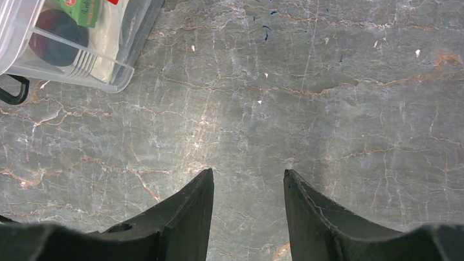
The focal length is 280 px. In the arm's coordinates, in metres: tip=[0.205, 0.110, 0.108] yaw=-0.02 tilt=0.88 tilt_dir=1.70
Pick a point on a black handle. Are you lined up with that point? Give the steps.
Black handle: pixel (13, 102)
Going straight down, the gripper lands at: (269, 160)
Gap right in the picture ≈ -0.180 m
Gap up in the picture ≈ 0.046 m
Picture right, in the arm's axes = (cos(yaw), sin(yaw)) = (cos(-0.02), sin(-0.02)) = (1.000, -0.020)
Picture up, in the arm's axes = (-sin(yaw), cos(yaw)) = (0.020, 1.000)
Move = gap right × picture right + gap up × picture up = -0.180 × (1.000, -0.020) + 0.046 × (0.020, 1.000) = (-0.179, 0.050) m
Target = tip + move = (0.205, 0.110) + (-0.179, 0.050) = (0.026, 0.160) m
Distance to move = √((-0.179)² + 0.050²) = 0.186 m
Lined up (within 0.02 m)? 0.186 ≥ 0.02, so no
